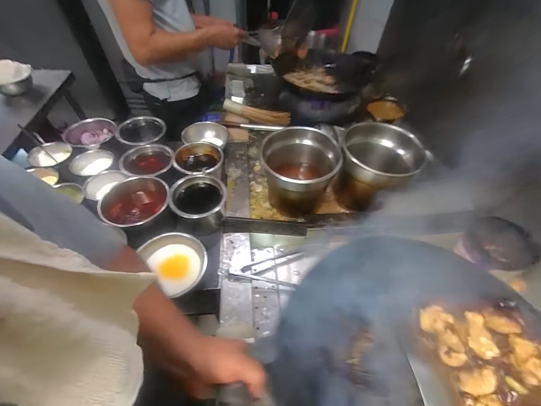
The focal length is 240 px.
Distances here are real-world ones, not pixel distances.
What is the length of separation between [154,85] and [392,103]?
1.045 m

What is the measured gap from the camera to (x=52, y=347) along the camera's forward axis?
15.5 centimetres

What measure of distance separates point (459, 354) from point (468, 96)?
3.089 feet

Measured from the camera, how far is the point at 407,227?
89.8cm

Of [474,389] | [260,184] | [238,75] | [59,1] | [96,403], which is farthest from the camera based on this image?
[59,1]

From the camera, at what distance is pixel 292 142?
0.797 metres

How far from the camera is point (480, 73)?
847 millimetres

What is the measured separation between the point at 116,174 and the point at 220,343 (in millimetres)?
678

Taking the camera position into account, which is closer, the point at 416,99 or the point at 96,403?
the point at 96,403

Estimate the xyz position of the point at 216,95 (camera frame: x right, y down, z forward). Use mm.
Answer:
(-245, -493, 1110)

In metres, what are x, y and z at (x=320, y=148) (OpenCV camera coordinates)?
(0.166, -0.177, 0.797)

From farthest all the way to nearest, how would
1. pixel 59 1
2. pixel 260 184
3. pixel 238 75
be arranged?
pixel 59 1 → pixel 238 75 → pixel 260 184

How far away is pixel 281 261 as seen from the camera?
72.3 centimetres

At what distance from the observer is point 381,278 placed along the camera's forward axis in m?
0.442

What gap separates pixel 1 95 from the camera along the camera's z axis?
1.026 meters

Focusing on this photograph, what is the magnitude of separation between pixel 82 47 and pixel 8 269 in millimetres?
2374

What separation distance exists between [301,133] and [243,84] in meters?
0.796

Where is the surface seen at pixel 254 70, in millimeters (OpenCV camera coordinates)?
(-103, -879, 1610)

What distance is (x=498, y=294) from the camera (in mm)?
378

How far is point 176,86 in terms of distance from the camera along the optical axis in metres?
1.041

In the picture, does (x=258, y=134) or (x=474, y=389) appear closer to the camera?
(x=474, y=389)

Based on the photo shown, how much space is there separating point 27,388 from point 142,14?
0.945m

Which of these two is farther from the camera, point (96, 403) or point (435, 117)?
point (435, 117)
